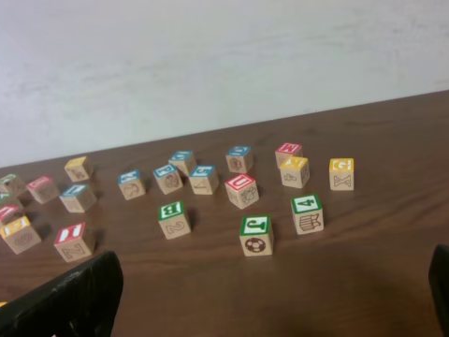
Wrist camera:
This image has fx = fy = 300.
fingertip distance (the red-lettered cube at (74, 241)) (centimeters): 33.8
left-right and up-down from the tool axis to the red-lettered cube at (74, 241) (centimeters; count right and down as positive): (-22.5, 14.9)
